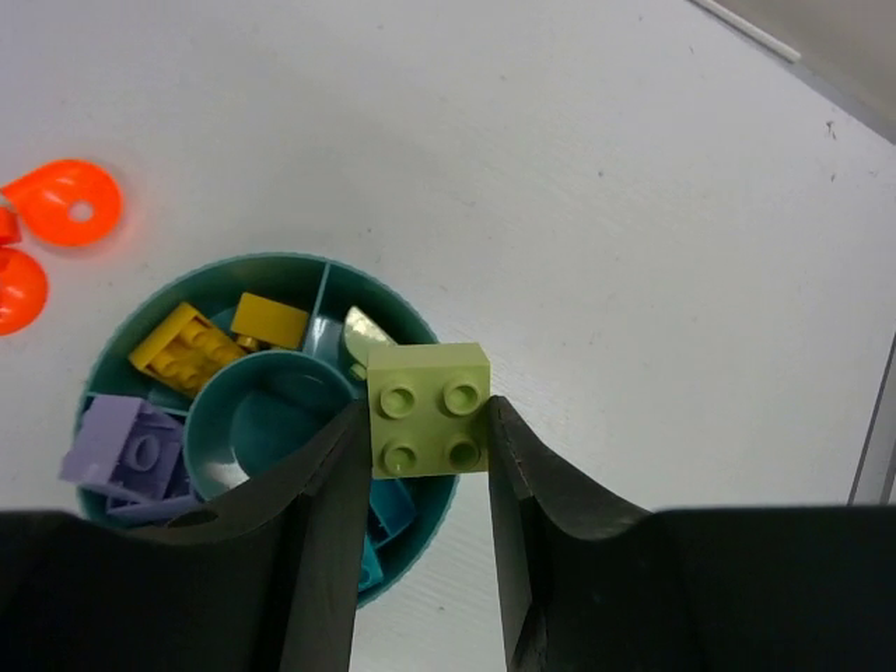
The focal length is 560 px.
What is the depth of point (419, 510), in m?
0.248
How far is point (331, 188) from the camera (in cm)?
33.4
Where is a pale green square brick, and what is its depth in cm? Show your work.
Location: (430, 391)
Edges: (427, 344), (431, 474)
Apparent size = √((431 - 427)² + (474 - 344)²) = 130 px
Physical size ≈ 3.5 cm
Depth = focal length × physical size / apparent size = 560 × 3.5 / 130 = 15.1 cm
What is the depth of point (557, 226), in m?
0.364
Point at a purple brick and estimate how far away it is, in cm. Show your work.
Location: (122, 455)
Edges: (78, 430), (174, 466)
Apparent size = √((174 - 78)² + (466 - 430)²) = 103 px
Physical size ≈ 3.5 cm
Depth = focal length × physical size / apparent size = 560 × 3.5 / 103 = 19.0 cm
